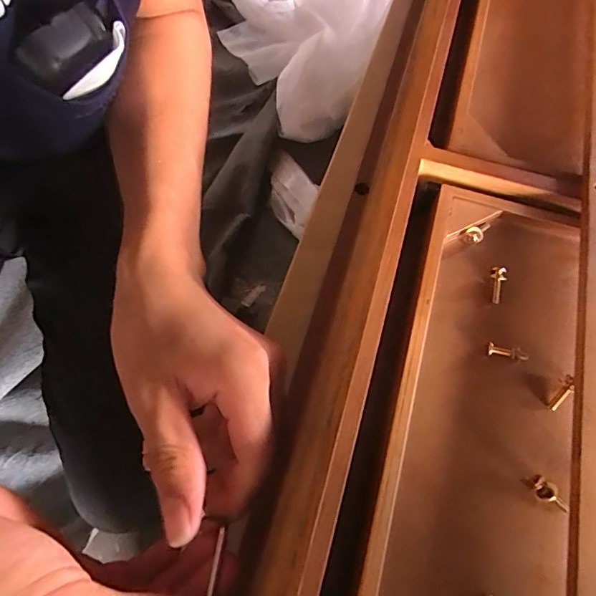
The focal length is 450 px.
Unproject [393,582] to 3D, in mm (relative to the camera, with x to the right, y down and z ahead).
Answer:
(64, 192, 304)

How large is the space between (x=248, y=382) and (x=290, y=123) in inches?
29.85

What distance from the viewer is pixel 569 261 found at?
41.5 centimetres

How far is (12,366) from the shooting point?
698 millimetres

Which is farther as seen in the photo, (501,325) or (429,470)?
(501,325)

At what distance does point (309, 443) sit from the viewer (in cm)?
21.0

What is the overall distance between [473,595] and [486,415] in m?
0.124

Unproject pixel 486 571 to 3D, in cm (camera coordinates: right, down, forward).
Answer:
(12.9, 18.7, 30.9)

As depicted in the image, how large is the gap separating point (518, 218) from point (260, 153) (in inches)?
23.02

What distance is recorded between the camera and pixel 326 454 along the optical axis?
206 millimetres

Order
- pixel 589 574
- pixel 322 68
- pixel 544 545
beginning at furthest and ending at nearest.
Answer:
pixel 322 68
pixel 544 545
pixel 589 574

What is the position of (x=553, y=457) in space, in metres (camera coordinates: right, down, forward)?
(0.189, 0.118, 0.334)

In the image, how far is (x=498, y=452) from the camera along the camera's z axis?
34.6 cm

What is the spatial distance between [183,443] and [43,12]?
22.7 centimetres

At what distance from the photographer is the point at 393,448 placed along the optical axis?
33.1cm

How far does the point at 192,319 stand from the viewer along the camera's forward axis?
0.233 meters

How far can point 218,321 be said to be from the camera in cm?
23.6

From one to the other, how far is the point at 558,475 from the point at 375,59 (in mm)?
571

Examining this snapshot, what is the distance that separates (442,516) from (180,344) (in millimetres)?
237

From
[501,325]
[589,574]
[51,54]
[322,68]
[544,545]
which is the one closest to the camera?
[51,54]

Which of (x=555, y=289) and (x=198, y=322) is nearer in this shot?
(x=198, y=322)

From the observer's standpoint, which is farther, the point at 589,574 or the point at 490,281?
the point at 490,281

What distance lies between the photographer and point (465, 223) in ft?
1.369
